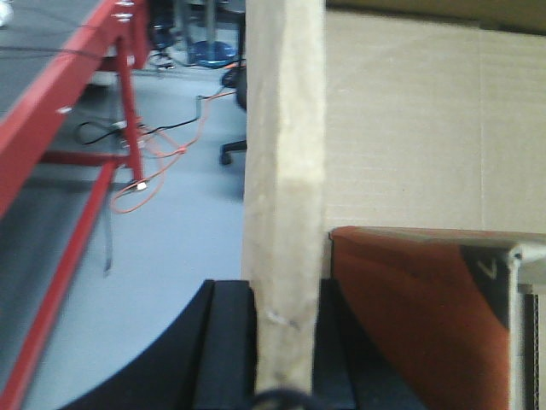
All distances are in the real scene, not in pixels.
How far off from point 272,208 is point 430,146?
0.235 meters

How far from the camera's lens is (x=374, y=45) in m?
0.287

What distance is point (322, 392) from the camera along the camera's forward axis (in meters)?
0.076

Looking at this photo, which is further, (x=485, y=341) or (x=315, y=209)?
(x=485, y=341)

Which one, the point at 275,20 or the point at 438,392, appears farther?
the point at 438,392

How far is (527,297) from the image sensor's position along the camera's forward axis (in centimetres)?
13.1

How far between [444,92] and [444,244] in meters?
0.178

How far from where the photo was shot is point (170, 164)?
5.184 feet

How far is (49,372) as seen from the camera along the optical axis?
1078 mm

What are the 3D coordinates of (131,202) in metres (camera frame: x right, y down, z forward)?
(-0.442, 0.057, 1.441)

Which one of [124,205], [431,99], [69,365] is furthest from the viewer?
[124,205]

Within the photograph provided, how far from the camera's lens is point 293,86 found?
8.5cm

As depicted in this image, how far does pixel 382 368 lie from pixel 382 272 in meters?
0.125

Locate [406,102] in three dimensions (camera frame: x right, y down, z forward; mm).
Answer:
(97, -55, 287)

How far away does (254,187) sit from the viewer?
0.122 metres

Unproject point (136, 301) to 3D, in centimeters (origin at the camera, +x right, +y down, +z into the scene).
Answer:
(-35.5, 32.8, 120.8)

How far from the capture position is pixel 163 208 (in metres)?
1.436

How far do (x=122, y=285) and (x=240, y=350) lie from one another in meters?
1.244

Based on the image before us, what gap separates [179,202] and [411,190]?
124.7 cm

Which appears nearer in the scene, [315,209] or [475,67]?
[315,209]

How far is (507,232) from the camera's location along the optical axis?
0.280 m

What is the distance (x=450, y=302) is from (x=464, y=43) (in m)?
0.218

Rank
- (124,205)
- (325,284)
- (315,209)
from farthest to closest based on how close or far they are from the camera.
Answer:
(124,205) > (325,284) > (315,209)
